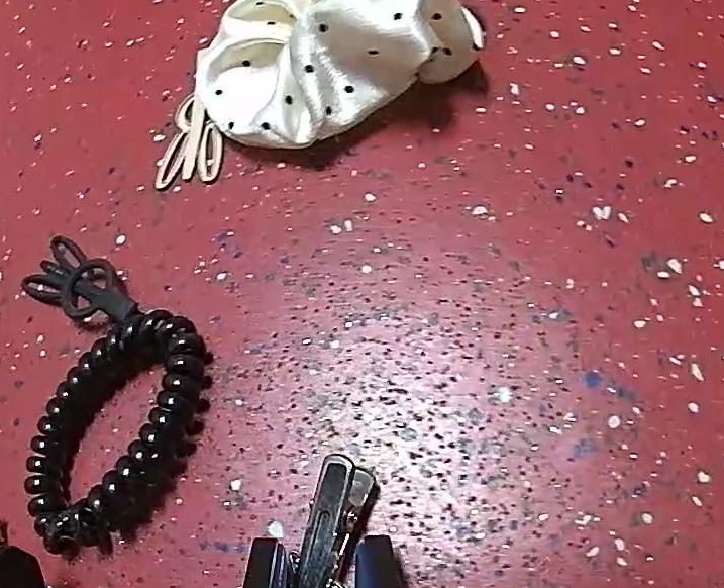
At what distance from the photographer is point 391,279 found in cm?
15.5

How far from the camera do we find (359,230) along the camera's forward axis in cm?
16.3

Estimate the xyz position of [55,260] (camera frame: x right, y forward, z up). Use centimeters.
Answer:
(-9.6, 18.0, 1.4)

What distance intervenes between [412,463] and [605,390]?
0.155ft

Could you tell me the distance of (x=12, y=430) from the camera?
15.3 centimetres

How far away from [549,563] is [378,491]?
4.1 cm

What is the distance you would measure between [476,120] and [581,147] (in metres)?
0.031

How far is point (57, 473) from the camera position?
13.9 cm

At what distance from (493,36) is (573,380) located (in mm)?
121

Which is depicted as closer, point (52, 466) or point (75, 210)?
point (52, 466)

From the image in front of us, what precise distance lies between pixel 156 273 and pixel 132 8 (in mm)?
155

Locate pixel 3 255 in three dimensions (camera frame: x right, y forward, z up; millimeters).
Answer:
(-121, 187, 18)

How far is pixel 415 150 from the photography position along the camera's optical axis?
0.174 m

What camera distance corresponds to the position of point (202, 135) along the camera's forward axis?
0.624 ft

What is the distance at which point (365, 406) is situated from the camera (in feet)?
0.459

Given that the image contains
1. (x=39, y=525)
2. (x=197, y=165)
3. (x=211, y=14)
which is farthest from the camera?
(x=211, y=14)

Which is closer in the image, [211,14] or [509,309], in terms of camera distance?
[509,309]

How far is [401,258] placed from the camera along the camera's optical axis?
0.516 ft

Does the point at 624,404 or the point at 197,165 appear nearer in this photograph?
the point at 624,404

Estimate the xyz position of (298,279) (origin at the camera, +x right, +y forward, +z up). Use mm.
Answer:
(-16, 159, 4)

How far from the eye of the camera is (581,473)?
0.125 metres

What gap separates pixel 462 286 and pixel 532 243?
0.022 meters

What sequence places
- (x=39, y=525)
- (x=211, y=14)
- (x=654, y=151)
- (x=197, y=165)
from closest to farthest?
1. (x=39, y=525)
2. (x=654, y=151)
3. (x=197, y=165)
4. (x=211, y=14)
